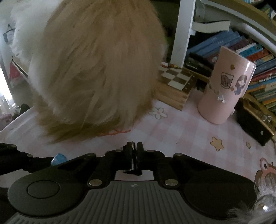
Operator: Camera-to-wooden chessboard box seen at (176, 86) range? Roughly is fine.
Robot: roughly 26 centimeters
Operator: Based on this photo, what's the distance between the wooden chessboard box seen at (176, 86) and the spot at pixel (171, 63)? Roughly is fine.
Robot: roughly 15 centimeters
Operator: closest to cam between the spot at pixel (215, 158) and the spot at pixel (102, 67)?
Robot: the spot at pixel (102, 67)
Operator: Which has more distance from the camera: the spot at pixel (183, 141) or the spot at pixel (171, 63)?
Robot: the spot at pixel (171, 63)
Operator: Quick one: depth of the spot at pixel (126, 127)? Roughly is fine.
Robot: roughly 22 centimeters
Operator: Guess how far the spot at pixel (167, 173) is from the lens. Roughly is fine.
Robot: roughly 7 centimeters
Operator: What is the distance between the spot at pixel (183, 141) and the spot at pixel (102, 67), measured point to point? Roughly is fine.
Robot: roughly 18 centimeters
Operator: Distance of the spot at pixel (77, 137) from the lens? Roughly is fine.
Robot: roughly 20 centimeters
